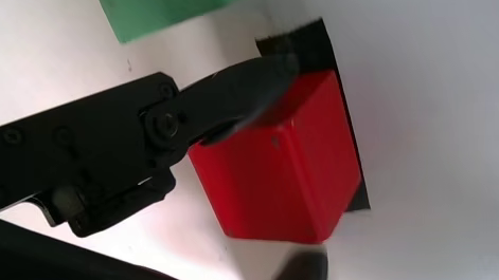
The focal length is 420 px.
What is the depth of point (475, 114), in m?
0.141
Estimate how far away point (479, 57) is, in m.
0.131
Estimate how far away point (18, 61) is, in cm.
26.4
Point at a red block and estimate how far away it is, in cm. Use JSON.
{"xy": [280, 181], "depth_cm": 14.1}
